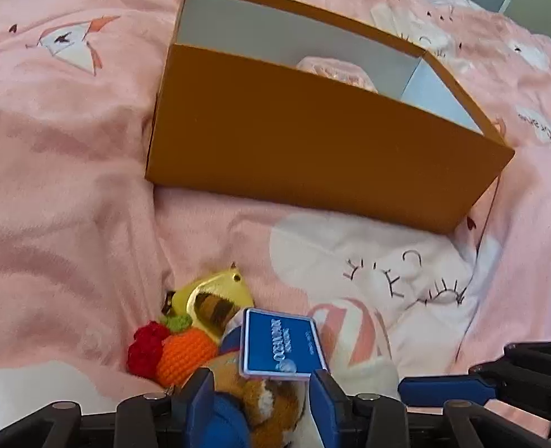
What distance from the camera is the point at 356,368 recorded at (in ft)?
0.68

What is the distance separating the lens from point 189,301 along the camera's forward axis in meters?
0.27

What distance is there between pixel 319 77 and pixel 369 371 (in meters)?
0.19

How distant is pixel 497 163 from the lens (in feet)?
1.10

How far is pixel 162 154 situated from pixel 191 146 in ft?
0.07

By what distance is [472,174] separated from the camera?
1.124ft

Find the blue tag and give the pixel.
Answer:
(281, 344)

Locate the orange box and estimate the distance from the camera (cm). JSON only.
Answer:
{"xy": [318, 153], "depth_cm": 31.3}

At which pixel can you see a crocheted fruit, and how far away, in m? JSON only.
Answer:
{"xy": [172, 351], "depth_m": 0.226}

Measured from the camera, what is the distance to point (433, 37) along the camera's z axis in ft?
2.27

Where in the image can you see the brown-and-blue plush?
(256, 410)

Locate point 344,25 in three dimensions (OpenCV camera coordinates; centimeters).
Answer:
(8.0, -23.4, 44.4)

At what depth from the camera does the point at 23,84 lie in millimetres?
269

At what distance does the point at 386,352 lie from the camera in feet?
0.73

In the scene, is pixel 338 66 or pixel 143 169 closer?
pixel 143 169

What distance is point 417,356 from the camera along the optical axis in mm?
310

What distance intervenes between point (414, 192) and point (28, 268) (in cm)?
30.2

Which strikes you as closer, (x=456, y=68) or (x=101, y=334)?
(x=101, y=334)

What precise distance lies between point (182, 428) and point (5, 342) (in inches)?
4.64

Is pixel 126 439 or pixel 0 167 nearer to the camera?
pixel 126 439

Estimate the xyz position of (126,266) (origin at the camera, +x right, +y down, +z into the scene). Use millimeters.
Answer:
(-96, 26, 255)
